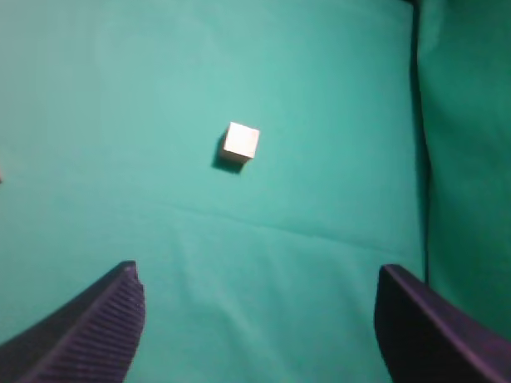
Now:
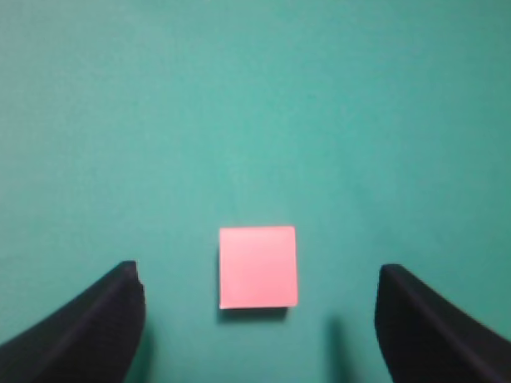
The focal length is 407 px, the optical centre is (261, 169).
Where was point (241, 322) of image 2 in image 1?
[217, 166]
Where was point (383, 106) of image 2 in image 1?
[295, 103]
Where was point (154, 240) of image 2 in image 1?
[189, 122]
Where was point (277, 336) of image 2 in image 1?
[231, 176]
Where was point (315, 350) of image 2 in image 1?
[245, 186]
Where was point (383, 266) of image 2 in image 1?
on the gripper
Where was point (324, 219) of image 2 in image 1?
[261, 137]
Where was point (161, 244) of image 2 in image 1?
[191, 125]
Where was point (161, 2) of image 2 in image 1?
[215, 29]
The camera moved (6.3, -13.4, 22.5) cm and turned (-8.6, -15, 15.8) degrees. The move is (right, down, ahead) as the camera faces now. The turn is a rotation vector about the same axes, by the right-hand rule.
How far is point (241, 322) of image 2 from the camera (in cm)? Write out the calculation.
Same point in image 1: (217, 166)
Lens distortion: small
Corrected for the turn = (217, 166) rotated by (8.6, 15, -15.8) degrees = (315, 102)
Parallax in y = 102 − 322 = -220 px
Pixels from centre = 102 − 169 = -67 px
Depth = (focal length × move down − pixels from centre × move ahead) / parallax = (407 × (-13.4) − (-67) × 22.5) / (-220) = (-5453.8 − (-1507.5)) / (-220) = -3946.3 / (-220) = 17.9 cm
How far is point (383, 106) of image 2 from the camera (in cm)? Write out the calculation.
Same point in image 1: (295, 103)
Lens distortion: small
Corrected for the turn = (295, 103) rotated by (8.6, 15, -15.8) degrees = (379, 10)
Parallax in y = 10 − 106 = -96 px
Pixels from centre = 10 − 169 = -159 px
Depth = (focal length × move down − pixels from centre × move ahead) / parallax = (407 × (-13.4) − (-159) × 22.5) / (-96) = (-5453.8 − (-3577.5)) / (-96) = -1876.3 / (-96) = 19.5 cm
